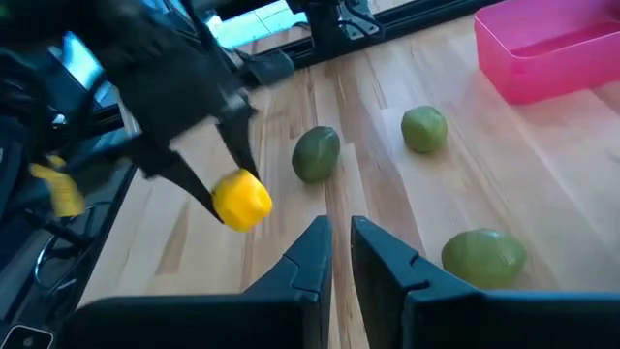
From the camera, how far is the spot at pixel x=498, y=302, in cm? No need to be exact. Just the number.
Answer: 4
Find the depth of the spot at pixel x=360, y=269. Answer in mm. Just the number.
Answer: 88
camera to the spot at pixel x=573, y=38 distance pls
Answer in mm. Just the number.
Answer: 401
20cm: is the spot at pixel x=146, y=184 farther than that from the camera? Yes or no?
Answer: Yes.
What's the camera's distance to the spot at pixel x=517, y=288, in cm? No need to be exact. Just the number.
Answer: 25
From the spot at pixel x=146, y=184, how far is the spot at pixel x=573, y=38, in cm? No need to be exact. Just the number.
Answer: 63
